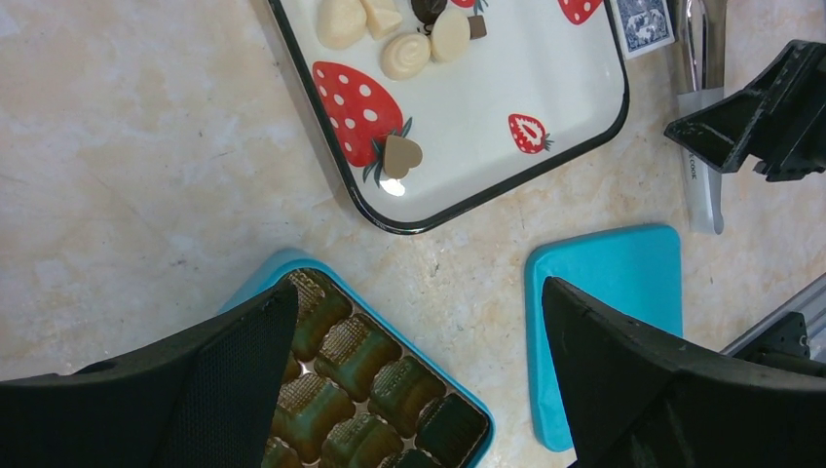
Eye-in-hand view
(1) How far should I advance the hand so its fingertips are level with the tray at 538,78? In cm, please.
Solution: 23.5
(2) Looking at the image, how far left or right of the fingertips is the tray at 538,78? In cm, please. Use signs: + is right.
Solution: 9.6
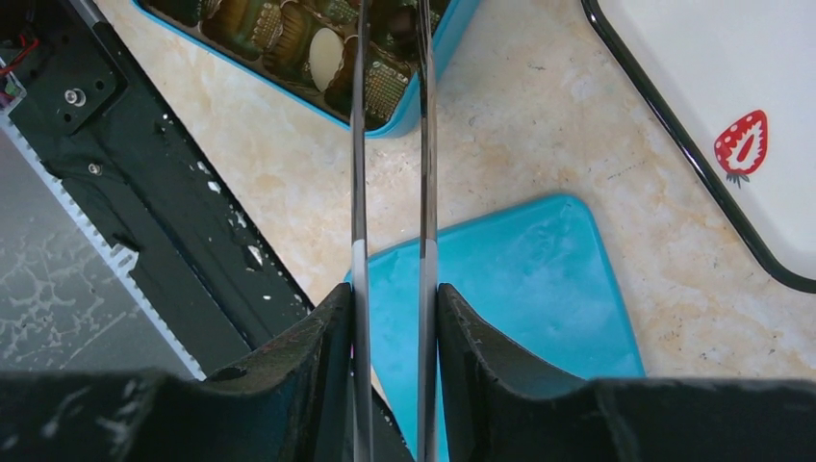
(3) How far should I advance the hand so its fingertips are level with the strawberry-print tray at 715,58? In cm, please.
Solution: 15.6
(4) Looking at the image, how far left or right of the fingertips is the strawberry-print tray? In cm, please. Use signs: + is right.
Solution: 18.7
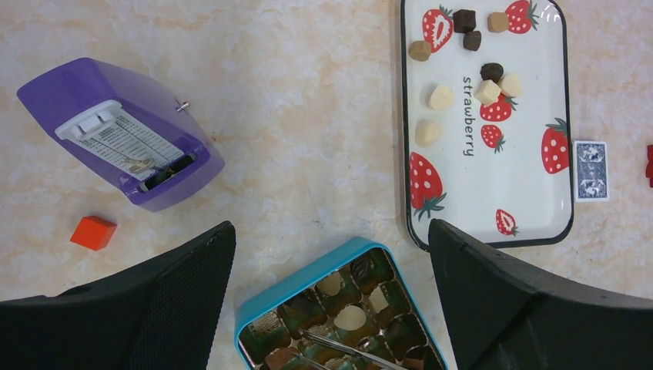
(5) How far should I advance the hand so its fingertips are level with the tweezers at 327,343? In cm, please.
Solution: 2.3
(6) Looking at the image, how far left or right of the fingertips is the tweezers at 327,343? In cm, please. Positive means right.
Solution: -0.5
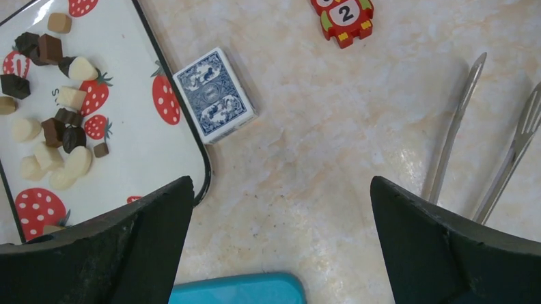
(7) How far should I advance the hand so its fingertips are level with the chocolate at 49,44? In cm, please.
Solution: 26.3
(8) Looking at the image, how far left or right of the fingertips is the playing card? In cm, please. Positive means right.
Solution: -7.1
